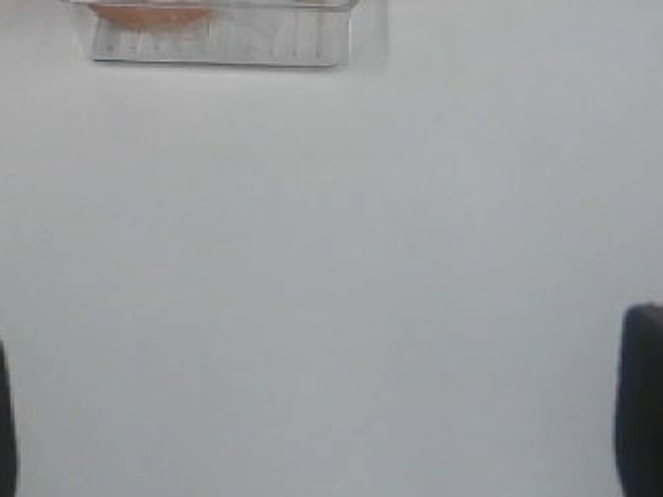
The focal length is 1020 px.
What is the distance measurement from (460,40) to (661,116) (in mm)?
95

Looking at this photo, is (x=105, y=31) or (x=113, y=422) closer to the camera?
(x=113, y=422)

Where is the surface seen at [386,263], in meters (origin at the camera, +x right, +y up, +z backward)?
(0.022, -0.006, -0.406)

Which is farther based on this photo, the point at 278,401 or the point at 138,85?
the point at 138,85

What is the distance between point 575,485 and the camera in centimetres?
36.0

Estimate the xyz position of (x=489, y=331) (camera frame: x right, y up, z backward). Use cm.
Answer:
(5.9, -3.0, -39.0)

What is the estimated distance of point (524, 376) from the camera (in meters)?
0.38

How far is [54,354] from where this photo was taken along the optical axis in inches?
15.07

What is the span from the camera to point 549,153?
17.23 inches

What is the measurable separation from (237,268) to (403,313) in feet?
0.22

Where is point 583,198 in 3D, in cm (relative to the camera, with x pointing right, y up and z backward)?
(10.3, 2.1, -42.5)

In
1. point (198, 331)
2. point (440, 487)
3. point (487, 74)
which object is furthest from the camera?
point (487, 74)

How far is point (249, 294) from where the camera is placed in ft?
1.30

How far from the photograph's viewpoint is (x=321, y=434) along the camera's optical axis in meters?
0.37

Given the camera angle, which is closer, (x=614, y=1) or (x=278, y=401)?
(x=278, y=401)

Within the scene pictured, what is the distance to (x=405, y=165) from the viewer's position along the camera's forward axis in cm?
43.3

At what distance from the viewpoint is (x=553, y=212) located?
0.42 metres

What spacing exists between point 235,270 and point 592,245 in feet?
0.46

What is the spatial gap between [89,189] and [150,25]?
0.08 meters

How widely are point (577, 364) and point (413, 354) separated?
0.06 meters

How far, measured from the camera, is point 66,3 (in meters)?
0.43

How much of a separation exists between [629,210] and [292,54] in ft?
0.53

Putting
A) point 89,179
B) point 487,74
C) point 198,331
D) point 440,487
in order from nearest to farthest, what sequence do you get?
point 440,487 < point 198,331 < point 89,179 < point 487,74
